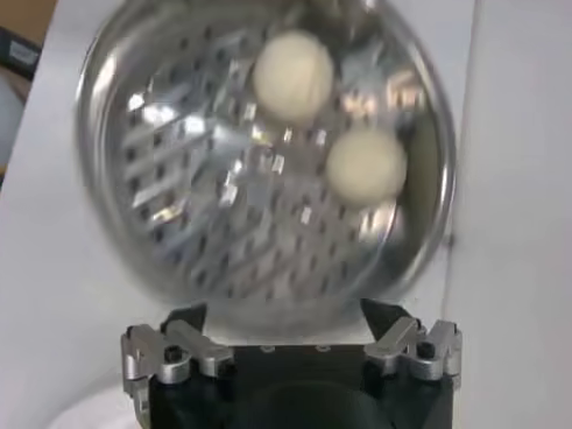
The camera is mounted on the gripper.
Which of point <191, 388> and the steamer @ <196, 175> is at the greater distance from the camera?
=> The steamer @ <196, 175> lies farther out.
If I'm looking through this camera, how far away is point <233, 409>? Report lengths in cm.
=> Maybe 12.8 cm.
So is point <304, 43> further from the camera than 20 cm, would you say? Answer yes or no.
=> Yes.
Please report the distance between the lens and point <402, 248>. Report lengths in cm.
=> I'd say 32.5 cm.
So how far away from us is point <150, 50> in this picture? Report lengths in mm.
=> Point <150, 50> sits about 327 mm away.
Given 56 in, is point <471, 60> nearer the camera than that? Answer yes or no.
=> Yes.
